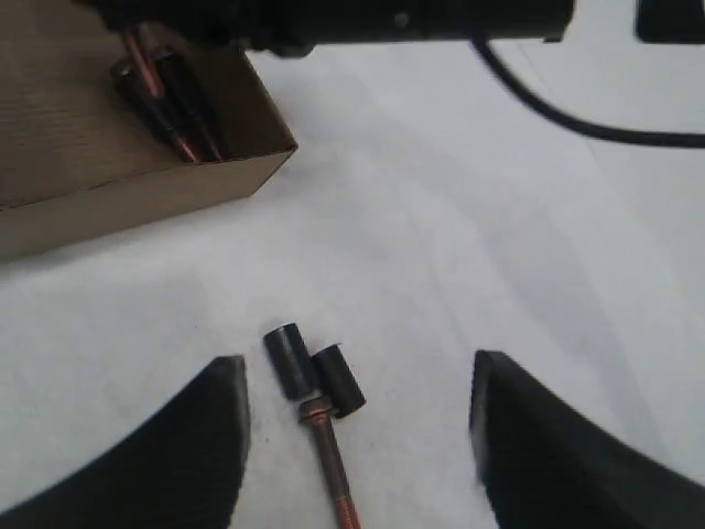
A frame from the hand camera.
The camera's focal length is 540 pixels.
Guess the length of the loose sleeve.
around 3.5 cm
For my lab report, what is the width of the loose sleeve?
around 1.7 cm
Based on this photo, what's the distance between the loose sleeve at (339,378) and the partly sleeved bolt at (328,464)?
around 4.1 cm
